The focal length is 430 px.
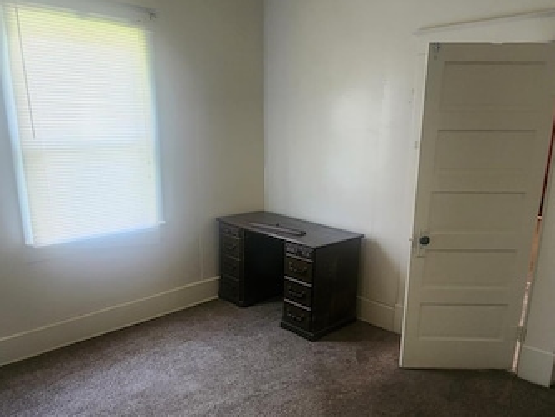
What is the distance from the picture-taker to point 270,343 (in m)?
3.21

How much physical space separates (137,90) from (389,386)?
2.75 metres

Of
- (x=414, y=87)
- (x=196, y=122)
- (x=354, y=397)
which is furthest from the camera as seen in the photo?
(x=196, y=122)

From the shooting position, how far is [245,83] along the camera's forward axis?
402 centimetres

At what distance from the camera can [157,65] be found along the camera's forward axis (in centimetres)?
341

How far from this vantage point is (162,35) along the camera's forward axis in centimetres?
342

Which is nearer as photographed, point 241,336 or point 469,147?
point 469,147

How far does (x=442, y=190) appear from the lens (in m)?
2.68

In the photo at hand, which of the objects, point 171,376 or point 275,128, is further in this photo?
point 275,128

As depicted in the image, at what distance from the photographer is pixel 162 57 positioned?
3440 mm

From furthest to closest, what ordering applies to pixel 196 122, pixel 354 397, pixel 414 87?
pixel 196 122 → pixel 414 87 → pixel 354 397

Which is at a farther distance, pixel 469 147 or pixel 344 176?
pixel 344 176

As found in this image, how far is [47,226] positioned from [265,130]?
6.97 feet

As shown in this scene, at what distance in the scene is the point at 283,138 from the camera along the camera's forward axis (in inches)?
161

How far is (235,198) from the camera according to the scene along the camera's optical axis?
4.11 metres

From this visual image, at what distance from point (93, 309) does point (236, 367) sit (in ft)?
4.13

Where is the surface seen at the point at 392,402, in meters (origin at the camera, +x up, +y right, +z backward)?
(-1.17, 0.69, -2.48)

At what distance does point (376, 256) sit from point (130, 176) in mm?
2046

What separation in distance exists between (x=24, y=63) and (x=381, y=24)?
7.97ft

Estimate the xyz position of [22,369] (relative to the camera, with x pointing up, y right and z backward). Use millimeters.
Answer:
(-1091, -1713, -2786)

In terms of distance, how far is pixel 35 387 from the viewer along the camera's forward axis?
2.59 meters

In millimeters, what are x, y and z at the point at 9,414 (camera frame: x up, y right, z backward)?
(-1176, -1524, -2331)

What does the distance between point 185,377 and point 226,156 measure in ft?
6.61
